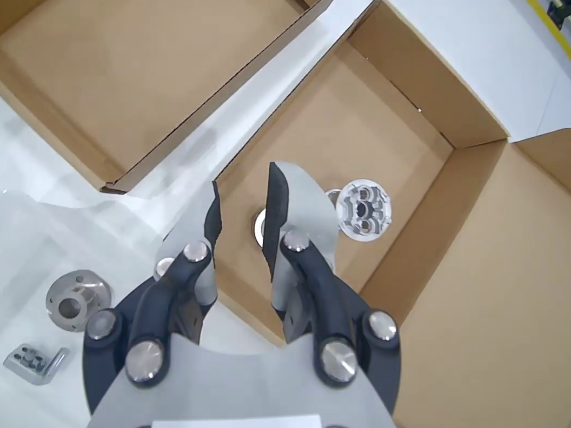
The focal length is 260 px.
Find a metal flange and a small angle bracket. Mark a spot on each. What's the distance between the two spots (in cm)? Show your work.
Metal flange: pixel (77, 299), depth: about 23.2 cm
Small angle bracket: pixel (35, 360), depth: about 22.5 cm
Offset in the image plane: about 6.4 cm
Depth offset = 23.2 - 22.5 = 0.7 cm
Total distance = sqrt(offset in the image plane^2 + depth offset^2) = sqrt(6.4^2 + 0.7^2) = 6.4 cm
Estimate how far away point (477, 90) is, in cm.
35.0
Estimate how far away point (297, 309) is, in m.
0.083
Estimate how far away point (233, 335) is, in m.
0.264
